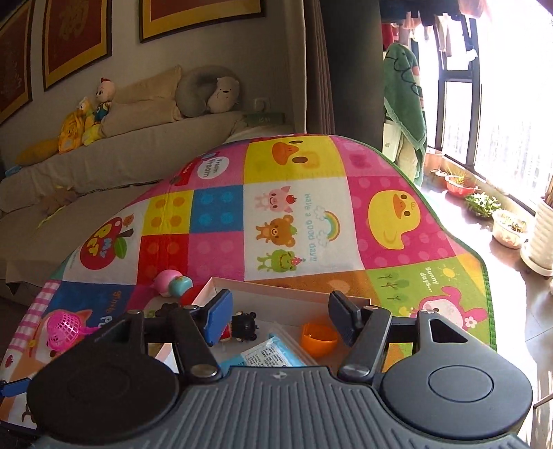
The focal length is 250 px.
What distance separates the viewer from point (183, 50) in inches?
40.30

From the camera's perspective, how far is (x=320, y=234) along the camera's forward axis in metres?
0.451

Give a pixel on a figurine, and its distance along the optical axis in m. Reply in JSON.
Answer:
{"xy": [244, 326], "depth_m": 0.294}

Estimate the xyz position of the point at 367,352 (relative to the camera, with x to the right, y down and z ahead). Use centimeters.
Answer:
(2.5, 3.3, 6.4)

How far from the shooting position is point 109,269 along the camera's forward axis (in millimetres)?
410

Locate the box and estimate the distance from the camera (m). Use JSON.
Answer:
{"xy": [277, 294], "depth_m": 0.294}

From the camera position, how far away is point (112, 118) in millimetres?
1028

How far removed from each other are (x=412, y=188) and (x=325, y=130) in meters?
0.375

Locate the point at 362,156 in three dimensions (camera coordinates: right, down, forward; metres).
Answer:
(0.175, -0.162, 0.512)

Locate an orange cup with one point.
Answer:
[318,340]

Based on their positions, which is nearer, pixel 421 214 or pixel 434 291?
pixel 434 291

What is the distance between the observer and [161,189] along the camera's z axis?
50.5 cm

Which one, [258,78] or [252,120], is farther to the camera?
[258,78]

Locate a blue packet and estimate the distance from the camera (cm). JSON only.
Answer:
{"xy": [266, 352], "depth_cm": 24.0}

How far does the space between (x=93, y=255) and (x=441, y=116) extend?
333.9cm

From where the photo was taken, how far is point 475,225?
1498 millimetres

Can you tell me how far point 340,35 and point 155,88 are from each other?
0.917 meters

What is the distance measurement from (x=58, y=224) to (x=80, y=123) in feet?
2.420

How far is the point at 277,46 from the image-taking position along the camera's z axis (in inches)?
40.37

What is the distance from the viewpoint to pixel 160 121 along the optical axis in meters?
1.048

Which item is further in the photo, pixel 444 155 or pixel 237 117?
pixel 444 155
